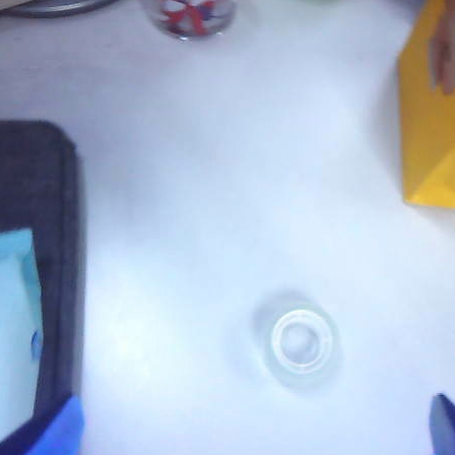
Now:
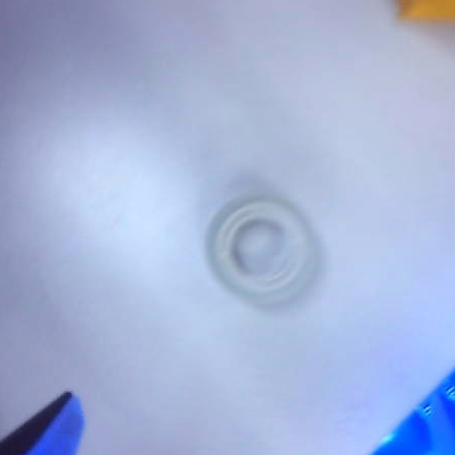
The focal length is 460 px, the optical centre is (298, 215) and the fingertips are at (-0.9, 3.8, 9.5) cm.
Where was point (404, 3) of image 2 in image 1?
[408, 190]
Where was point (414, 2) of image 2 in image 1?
[417, 191]
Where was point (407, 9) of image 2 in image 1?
[411, 195]
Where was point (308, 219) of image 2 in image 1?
[335, 325]
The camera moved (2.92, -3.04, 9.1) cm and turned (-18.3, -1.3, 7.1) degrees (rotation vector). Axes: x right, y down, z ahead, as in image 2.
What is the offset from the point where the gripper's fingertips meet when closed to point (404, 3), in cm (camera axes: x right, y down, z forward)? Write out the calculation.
Match in image 1: (408, 190)
Lens distortion: small, but there's too little parallax to triangulate reliably
Depth ≈ 22.6 cm
Right of the camera = (x - centre x) · depth / focal length = (404 - 298) · 22.6 / 460 = 5.2 cm
Down from the camera = (y - centre y) · depth / focal length = (3 - 215) · 22.6 / 460 = -10.4 cm
From the fingertips = (right, down, depth) - fingertips = (5.2, -10.4, 22.6) - (-0.9, 3.8, 9.5) = (6.1, -14.2, 13.1) cm
If I closed now, would that point be between the fingertips? no
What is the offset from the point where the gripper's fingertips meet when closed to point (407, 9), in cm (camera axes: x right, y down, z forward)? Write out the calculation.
Match in image 1: (411, 195)
Lens distortion: small, but there's too little parallax to triangulate reliably
Depth ≈ 22.4 cm
Right of the camera = (x - centre x) · depth / focal length = (407 - 298) · 22.4 / 460 = 5.3 cm
Down from the camera = (y - centre y) · depth / focal length = (9 - 215) · 22.4 / 460 = -10.0 cm
From the fingertips = (right, down, depth) - fingertips = (5.3, -10.0, 22.4) - (-0.9, 3.8, 9.5) = (6.2, -13.8, 12.9) cm
If I closed now, would that point be between the fingertips? no
